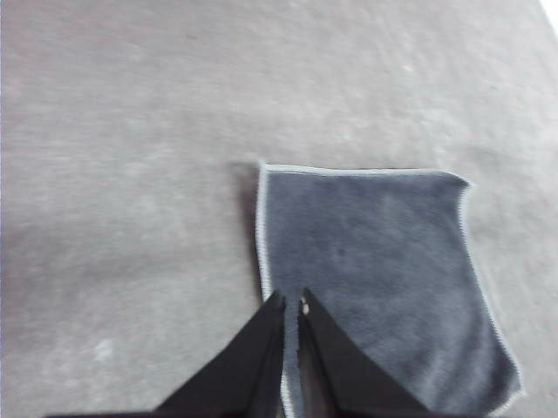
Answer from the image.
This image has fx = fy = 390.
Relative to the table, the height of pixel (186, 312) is 0.0 centimetres.
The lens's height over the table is 24.0 centimetres.
